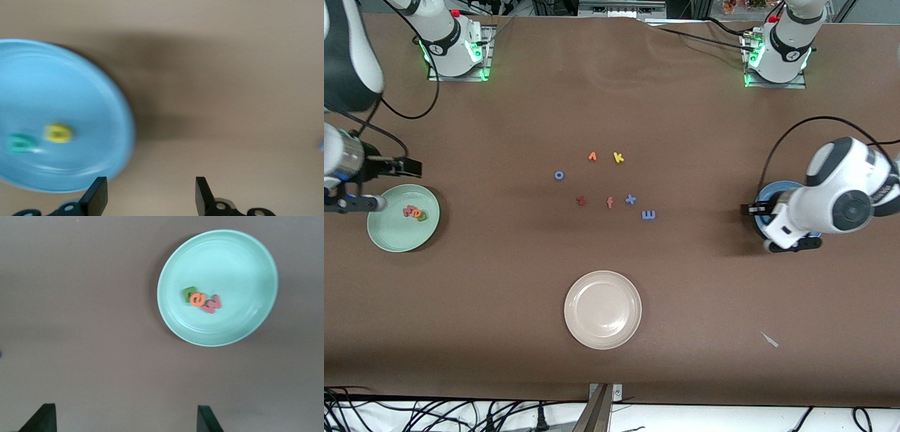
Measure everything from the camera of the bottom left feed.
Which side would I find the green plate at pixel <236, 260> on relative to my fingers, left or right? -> right
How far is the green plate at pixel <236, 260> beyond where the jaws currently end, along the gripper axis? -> 24.7 cm
